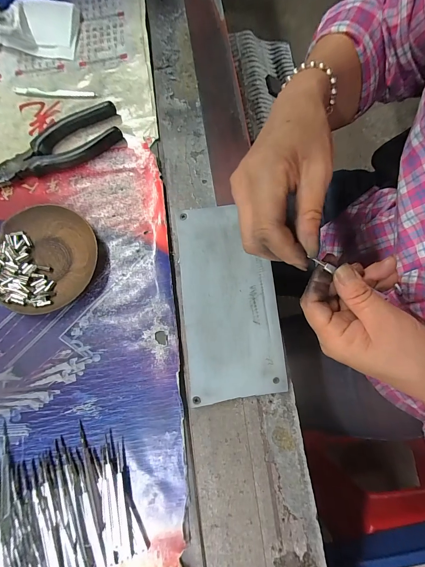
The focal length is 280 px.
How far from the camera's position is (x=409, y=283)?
0.838 ft

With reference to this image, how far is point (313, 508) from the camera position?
226mm

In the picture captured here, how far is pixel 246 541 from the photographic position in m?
0.224

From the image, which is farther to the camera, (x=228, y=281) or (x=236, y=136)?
(x=236, y=136)

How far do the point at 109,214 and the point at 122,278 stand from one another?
0.254ft

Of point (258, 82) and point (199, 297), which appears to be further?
point (258, 82)

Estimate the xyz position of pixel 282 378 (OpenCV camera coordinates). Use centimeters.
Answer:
(6.8, 9.3, 25.5)

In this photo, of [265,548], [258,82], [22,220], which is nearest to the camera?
[265,548]

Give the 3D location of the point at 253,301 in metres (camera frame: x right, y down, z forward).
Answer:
(0.042, 0.021, 0.277)

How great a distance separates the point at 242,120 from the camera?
34.0 cm

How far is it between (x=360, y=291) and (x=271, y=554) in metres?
0.239

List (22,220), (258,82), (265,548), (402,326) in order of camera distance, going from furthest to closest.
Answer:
(258,82) > (22,220) > (265,548) > (402,326)

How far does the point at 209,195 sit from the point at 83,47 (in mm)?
266

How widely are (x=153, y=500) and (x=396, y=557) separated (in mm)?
300

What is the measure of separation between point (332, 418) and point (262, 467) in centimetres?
58.8

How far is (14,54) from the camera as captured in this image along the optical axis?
394mm

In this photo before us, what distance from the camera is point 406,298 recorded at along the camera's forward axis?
26.5 cm

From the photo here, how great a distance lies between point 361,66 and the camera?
271 millimetres

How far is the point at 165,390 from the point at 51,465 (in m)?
0.123

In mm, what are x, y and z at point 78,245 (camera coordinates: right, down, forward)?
(-141, -37, 310)

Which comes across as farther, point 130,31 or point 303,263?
point 130,31

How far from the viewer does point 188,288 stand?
28.6 centimetres

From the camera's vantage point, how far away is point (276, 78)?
1.052m
